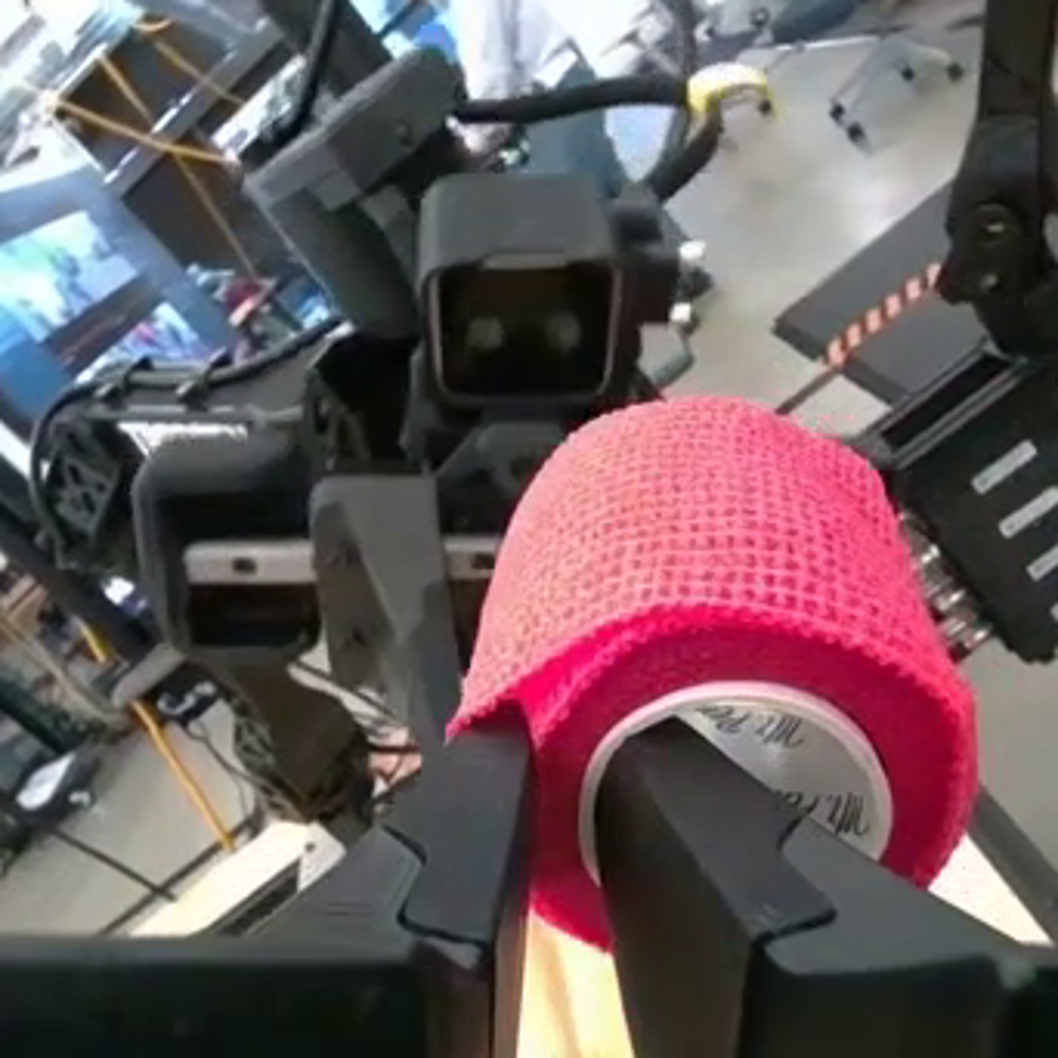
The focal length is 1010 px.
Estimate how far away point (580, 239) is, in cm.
22.9
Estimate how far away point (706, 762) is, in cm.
8.4
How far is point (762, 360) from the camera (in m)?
3.03
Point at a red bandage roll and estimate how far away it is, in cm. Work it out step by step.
Position in the image: (722, 669)
Edges: (460, 708), (930, 616)
Size in the image = √((930 − 460)² + (708 − 616)²) = 479 px
True size ≈ 4.8 cm
Depth = focal length × true size ÷ size in the image = 1010 × 4.8 ÷ 479 = 10.1 cm
